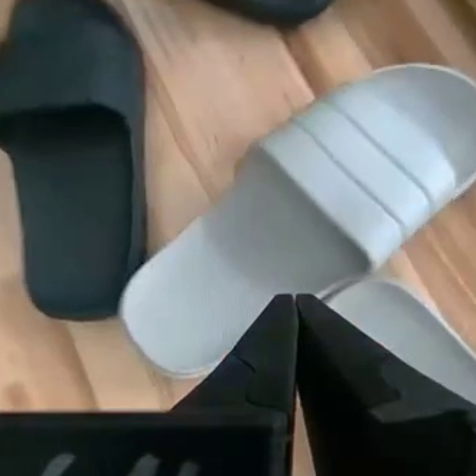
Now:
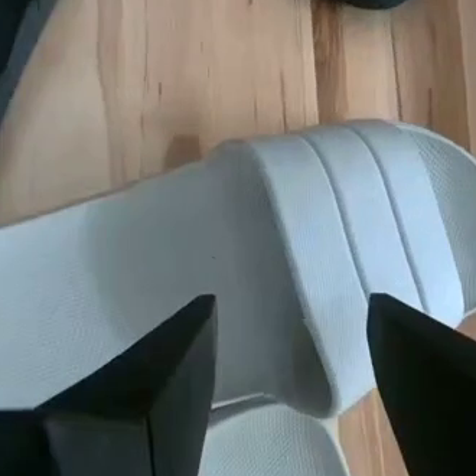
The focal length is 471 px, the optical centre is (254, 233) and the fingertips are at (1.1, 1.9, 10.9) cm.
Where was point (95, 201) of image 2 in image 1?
[200, 217]
